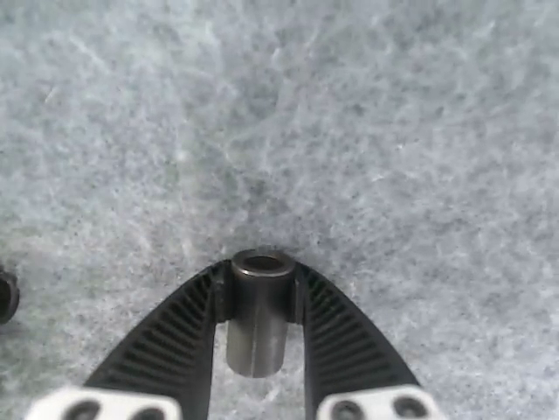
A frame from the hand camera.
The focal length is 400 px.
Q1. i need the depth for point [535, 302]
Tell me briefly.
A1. From the viewpoint of this photo, point [535, 302] is 12.2 centimetres away.

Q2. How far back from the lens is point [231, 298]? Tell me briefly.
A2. Looking through the camera, point [231, 298] is about 11.5 centimetres away.

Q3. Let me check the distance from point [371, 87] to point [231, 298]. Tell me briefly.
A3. The 3D distance between point [371, 87] and point [231, 298] comes to 6.9 centimetres.

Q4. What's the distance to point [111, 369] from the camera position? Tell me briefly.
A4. The range from the camera to point [111, 369] is 8.2 centimetres.

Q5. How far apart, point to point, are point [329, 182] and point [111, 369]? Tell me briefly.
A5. The actual distance between point [329, 182] and point [111, 369] is close to 7.0 centimetres.

